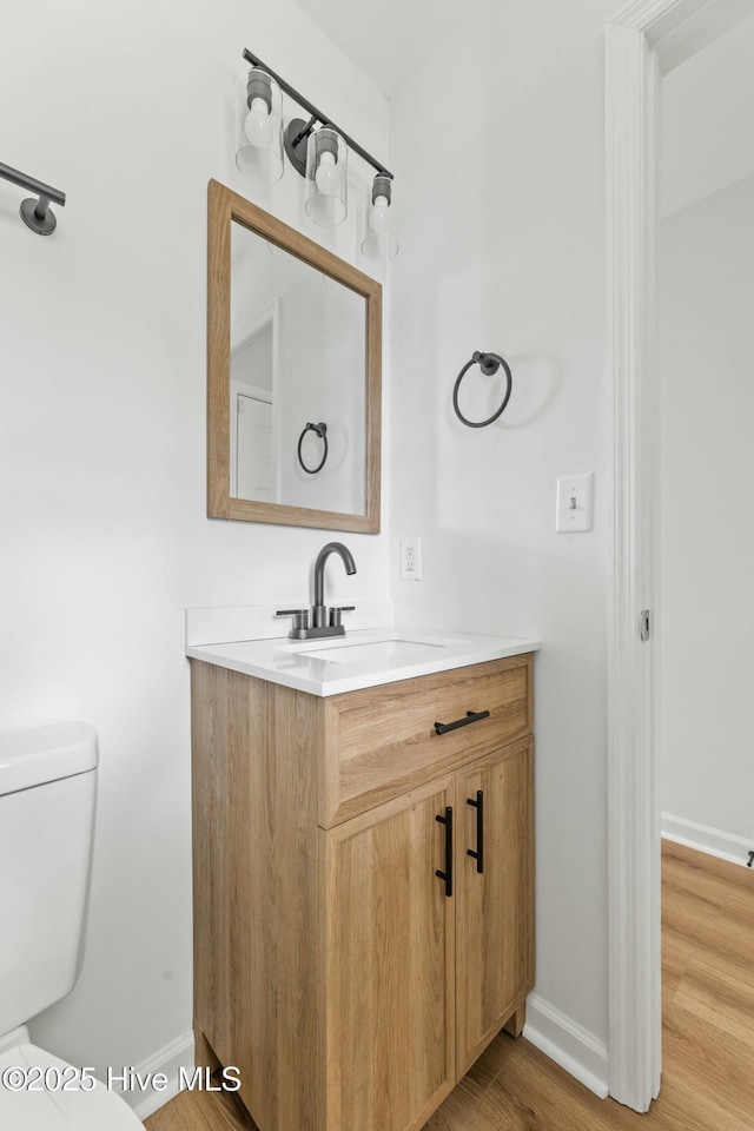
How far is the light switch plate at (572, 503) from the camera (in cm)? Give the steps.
Edges: (575, 474), (574, 533)
Actual size ~ 13.4 cm
Apparent size = sqrt((575 - 574)**2 + (533 - 474)**2) = 59 px
Focal length ~ 520 px
Depth = focal length * actual size / apparent size = 520 * 13.4 / 59 = 118.1 cm
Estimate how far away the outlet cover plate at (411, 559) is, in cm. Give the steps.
Edges: (411, 538), (411, 581)
Actual size ~ 12.8 cm
Apparent size = 581 - 538 = 43 px
Depth = focal length * actual size / apparent size = 520 * 12.8 / 43 = 154.8 cm
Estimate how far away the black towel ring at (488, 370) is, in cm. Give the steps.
Edges: (480, 351), (480, 429)
Actual size ~ 19.8 cm
Apparent size = 429 - 351 = 78 px
Depth = focal length * actual size / apparent size = 520 * 19.8 / 78 = 132.0 cm
